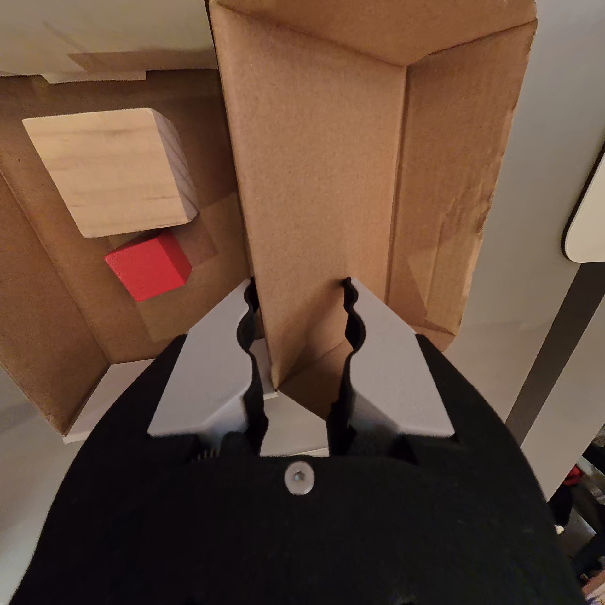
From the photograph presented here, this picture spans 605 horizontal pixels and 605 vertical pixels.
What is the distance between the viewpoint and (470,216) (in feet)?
0.45

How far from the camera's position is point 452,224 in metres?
0.14

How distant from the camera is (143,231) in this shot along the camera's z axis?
0.432 feet

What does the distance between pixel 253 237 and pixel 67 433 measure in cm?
13.2

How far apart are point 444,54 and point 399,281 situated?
0.377 feet

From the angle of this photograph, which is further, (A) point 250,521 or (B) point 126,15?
(B) point 126,15

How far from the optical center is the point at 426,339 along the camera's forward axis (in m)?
0.09

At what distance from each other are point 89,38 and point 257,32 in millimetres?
82

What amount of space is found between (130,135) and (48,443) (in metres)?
0.22

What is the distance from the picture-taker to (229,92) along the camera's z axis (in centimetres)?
7.5

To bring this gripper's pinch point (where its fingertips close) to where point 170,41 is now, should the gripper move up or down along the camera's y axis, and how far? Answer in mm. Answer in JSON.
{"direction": "up", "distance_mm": 95}

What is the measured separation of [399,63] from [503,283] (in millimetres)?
175

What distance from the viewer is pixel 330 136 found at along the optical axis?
108 mm

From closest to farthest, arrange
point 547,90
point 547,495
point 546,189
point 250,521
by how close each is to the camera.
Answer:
point 250,521, point 547,90, point 546,189, point 547,495

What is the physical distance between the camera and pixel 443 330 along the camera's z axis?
6.67 inches

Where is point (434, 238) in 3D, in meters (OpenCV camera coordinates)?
(0.078, -0.038, 0.150)

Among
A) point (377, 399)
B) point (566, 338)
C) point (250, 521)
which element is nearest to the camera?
point (250, 521)

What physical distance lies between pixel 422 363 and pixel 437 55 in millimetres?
141

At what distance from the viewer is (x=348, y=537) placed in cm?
4.2

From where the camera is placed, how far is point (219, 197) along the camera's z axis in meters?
0.14

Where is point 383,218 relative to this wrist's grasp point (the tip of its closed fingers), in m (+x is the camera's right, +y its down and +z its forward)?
(0.049, -0.036, 0.003)

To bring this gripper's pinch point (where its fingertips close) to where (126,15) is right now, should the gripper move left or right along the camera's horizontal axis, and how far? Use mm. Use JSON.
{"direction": "left", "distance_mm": 71}

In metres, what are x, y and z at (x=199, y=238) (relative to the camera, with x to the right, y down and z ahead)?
(-0.057, -0.036, 0.141)

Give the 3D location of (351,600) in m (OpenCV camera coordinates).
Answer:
(0.007, 0.043, 0.036)

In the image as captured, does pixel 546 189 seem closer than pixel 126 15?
No

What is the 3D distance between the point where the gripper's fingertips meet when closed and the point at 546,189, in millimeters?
181

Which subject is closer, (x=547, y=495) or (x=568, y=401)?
(x=568, y=401)
